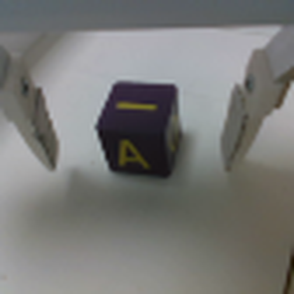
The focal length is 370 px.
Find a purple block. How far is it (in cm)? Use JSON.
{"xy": [138, 134], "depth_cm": 17.0}
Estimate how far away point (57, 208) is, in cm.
18.8
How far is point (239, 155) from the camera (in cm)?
19.1
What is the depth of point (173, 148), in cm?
19.0
